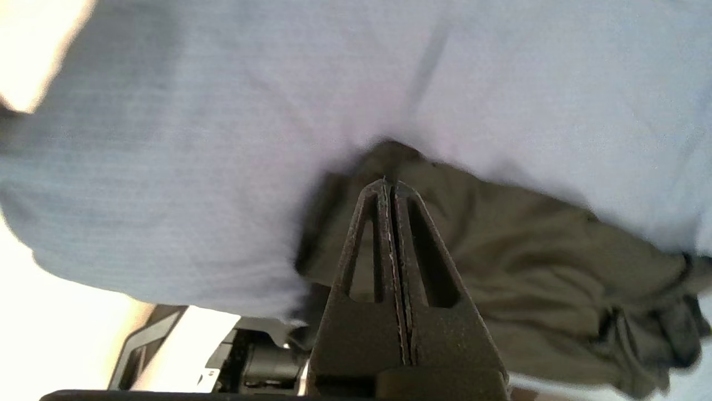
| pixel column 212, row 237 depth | 26.2 cm |
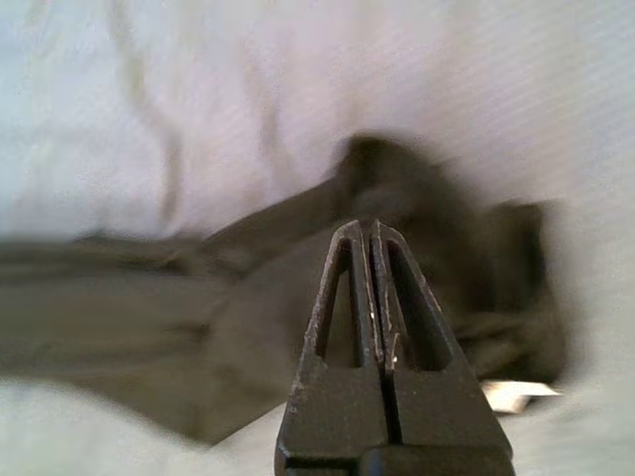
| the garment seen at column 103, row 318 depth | 29.5 cm |
